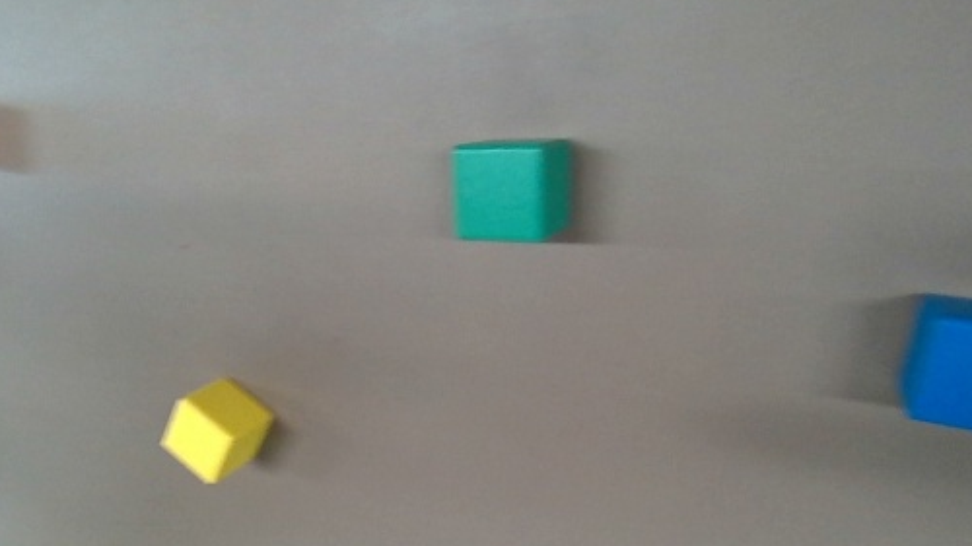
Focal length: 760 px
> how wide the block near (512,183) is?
6.3 centimetres
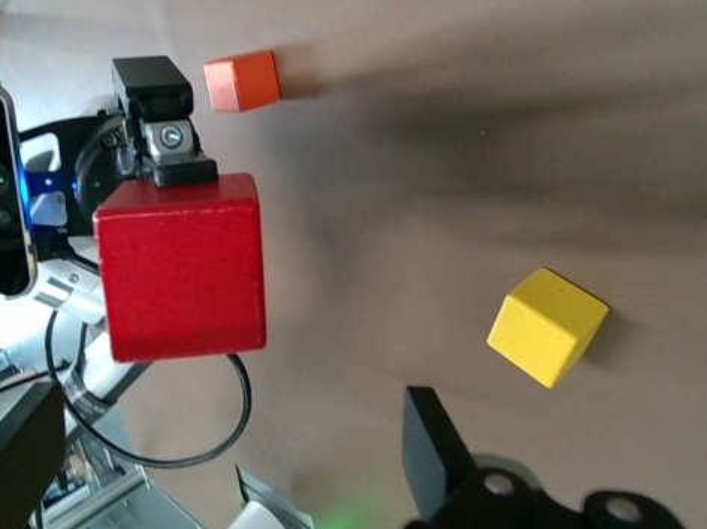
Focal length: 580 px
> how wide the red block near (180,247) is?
6.6 centimetres
